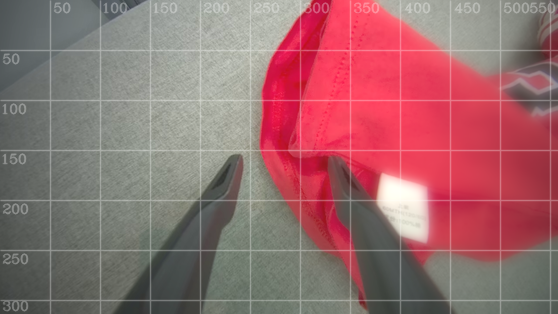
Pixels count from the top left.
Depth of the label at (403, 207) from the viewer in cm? 11.1 cm or so.
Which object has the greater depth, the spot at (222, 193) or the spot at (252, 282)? Looks like the spot at (252, 282).
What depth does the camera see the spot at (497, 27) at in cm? It's about 19.1 cm away.
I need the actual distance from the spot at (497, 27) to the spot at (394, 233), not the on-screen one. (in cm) Looks like 25.8 cm.
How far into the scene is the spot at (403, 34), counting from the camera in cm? Looks like 9.8 cm.
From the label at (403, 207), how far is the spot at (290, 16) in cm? roughly 16.0 cm
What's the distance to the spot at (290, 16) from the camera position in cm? The depth is 17.0 cm.
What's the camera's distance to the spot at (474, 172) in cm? Maybe 11.8 cm.
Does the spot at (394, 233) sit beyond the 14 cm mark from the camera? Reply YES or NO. NO
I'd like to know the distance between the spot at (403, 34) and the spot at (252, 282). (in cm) I'd say 15.9 cm.
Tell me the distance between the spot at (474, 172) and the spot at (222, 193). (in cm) Roughly 13.8 cm.
